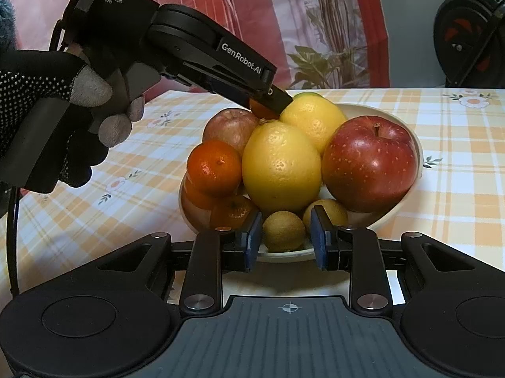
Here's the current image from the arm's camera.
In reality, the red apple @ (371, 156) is 0.06 meters wide.
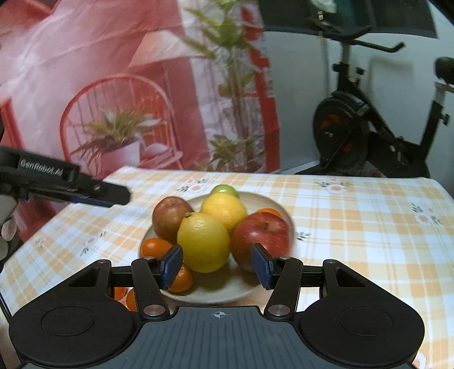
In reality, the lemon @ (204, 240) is 0.05 meters wide.
